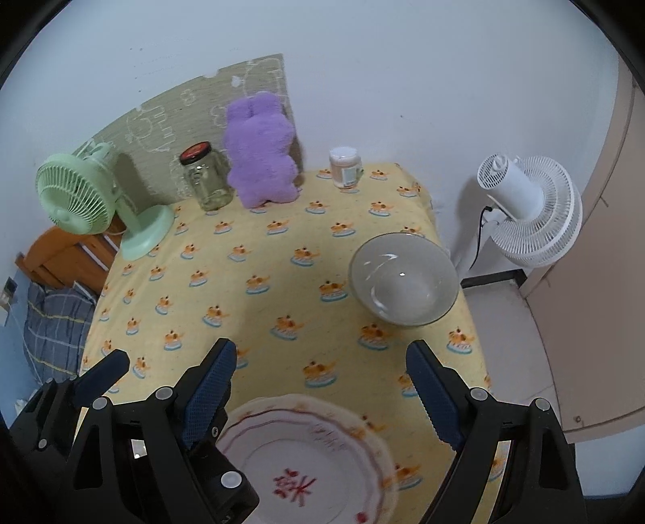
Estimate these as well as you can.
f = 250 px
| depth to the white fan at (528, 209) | 39.0 centimetres |
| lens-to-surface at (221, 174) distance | 44.9 centimetres |
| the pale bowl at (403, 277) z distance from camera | 31.0 centimetres |
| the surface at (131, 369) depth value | 30.4 centimetres |
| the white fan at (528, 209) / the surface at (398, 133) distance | 34.1 centimetres |
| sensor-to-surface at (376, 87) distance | 37.9 centimetres |
